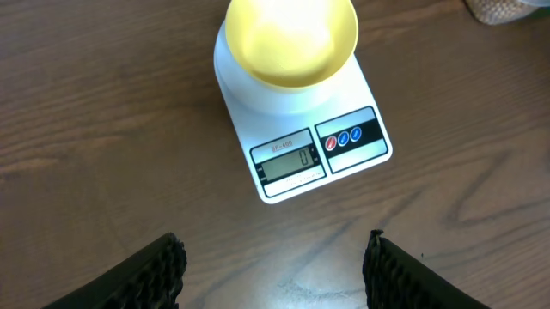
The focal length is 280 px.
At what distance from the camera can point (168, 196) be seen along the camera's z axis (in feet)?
0.99

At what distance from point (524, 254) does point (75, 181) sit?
1.625ft

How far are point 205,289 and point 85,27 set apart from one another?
0.34 meters

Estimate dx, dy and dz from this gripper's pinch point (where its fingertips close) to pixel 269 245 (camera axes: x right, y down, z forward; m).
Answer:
(-0.007, 0.062, 0.201)

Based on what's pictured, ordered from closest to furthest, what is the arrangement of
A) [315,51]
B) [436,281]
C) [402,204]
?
[436,281]
[315,51]
[402,204]

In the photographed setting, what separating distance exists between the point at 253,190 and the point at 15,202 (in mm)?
257

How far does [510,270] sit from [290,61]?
1.057 ft

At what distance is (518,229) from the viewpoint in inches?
11.92

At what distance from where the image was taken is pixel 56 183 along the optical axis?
303 mm

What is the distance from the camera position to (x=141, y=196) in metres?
0.30

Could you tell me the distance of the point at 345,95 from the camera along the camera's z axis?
0.30m

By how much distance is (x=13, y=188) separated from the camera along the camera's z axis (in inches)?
11.86

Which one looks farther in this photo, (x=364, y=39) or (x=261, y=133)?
(x=364, y=39)

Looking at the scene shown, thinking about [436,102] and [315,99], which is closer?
[315,99]

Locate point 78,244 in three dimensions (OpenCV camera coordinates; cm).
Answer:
(-21.1, 9.5, 29.3)

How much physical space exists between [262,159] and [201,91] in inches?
4.38

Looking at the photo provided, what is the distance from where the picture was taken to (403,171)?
31.2 cm

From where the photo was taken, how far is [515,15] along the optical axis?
32.3cm

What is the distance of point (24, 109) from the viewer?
316mm

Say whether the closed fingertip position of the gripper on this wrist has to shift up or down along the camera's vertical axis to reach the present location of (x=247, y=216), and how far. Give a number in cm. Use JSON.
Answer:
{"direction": "down", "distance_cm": 3.3}

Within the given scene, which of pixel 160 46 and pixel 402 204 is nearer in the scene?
pixel 402 204

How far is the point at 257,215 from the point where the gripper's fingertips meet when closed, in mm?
209

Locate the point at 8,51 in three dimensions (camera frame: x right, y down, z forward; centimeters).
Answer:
(-31.9, -12.2, 32.8)

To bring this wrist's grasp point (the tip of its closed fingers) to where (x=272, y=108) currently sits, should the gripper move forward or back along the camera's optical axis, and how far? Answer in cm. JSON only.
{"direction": "forward", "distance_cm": 18.0}

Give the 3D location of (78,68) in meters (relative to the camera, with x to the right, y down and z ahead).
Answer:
(-0.234, -0.102, 0.326)

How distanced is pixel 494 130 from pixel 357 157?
0.564 ft

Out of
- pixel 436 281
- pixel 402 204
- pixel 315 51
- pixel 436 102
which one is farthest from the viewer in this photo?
pixel 436 102
